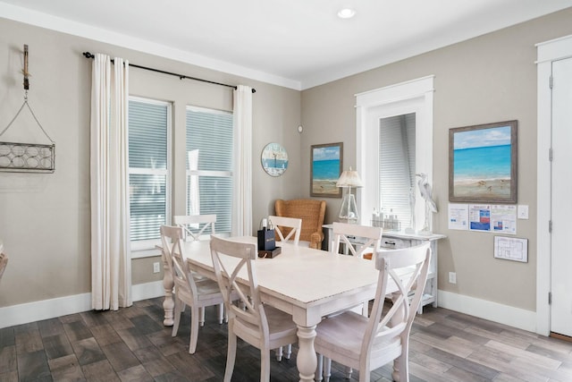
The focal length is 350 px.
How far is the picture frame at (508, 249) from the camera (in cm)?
314.6
